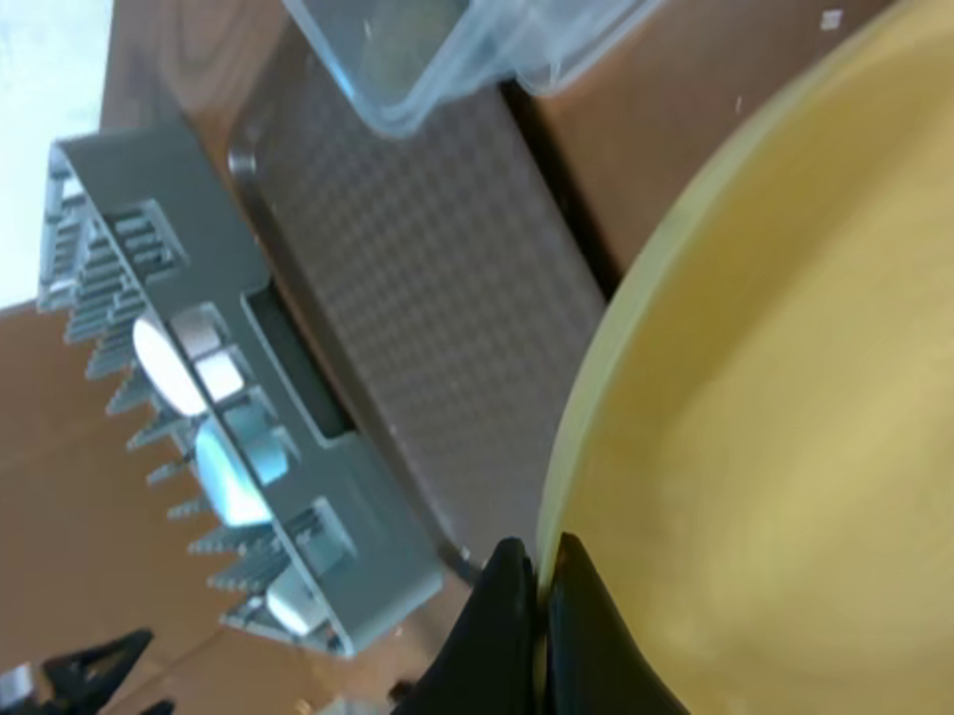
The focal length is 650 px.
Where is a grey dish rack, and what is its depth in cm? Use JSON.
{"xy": [150, 249], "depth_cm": 51.6}
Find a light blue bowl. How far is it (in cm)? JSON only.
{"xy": [225, 477], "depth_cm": 55.9}
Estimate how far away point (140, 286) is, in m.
0.503
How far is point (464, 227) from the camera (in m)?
0.372
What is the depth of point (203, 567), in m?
1.050
